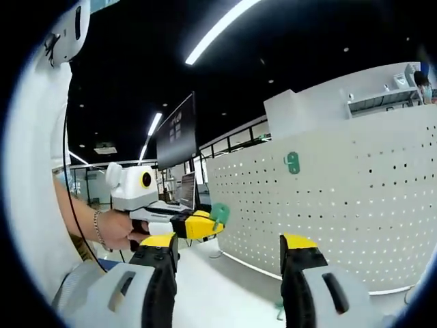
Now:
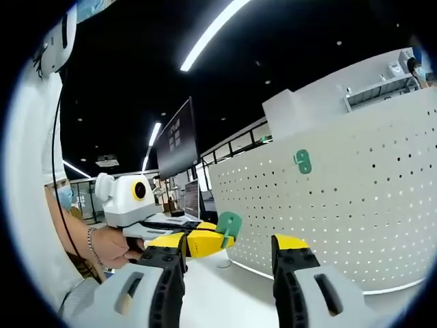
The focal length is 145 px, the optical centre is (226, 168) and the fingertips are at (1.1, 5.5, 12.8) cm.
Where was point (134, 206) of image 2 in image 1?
[141, 192]
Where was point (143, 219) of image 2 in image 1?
[146, 205]
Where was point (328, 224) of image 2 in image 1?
[315, 222]
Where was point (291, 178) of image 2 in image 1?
[281, 177]
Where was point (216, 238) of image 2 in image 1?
[209, 224]
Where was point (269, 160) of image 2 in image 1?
[262, 159]
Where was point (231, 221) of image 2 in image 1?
[222, 211]
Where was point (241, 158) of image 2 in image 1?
[235, 155]
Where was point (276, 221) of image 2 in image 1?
[266, 215]
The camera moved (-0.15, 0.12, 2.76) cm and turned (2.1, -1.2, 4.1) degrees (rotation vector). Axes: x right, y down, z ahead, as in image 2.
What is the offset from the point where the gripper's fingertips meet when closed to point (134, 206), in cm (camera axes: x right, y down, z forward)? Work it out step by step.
Same point in image 1: (141, 192)
Lens distortion: too large to triangulate
Depth by eye ≈ 15.3 cm
Right of the camera ≈ -11.7 cm
Down from the camera ≈ 4.8 cm
Offset = (right, down, depth) - fingertips = (-11.7, 4.8, 15.3) - (1.1, 5.5, 12.8) = (-12.8, -0.7, 2.5) cm
Between the fingers? no
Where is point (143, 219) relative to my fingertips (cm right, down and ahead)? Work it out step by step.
Same point in image 1: (146, 205)
Lens distortion: too large to triangulate
Depth by eye ≈ 16.5 cm
Right of the camera ≈ -11.4 cm
Down from the camera ≈ 7.1 cm
Offset = (right, down, depth) - fingertips = (-11.4, 7.1, 16.5) - (1.1, 5.5, 12.8) = (-12.5, 1.6, 3.7) cm
Between the fingers? no
